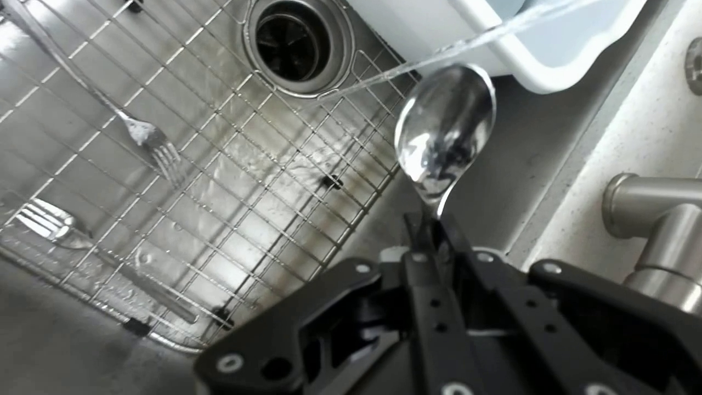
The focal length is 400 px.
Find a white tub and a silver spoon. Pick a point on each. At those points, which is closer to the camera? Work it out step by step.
White tub: pixel (416, 27), depth ≈ 37.4 cm
Silver spoon: pixel (445, 121), depth ≈ 16.3 cm
Depths: 16.3 < 37.4
Answer: silver spoon
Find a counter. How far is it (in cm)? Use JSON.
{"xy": [576, 235], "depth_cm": 30.4}
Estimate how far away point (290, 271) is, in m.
0.440
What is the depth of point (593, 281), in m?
0.115
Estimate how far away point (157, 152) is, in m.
0.376
